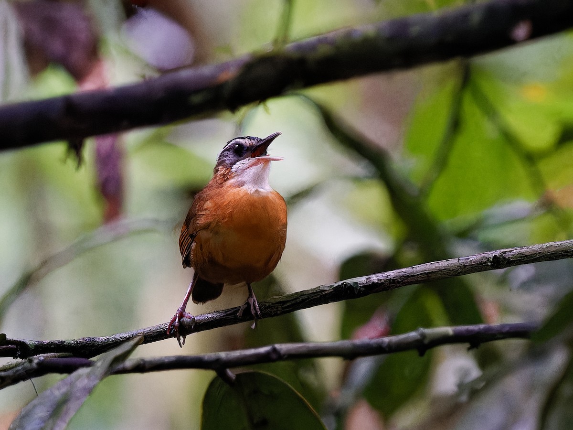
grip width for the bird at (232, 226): 5 centimeters
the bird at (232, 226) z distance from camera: 43 centimeters
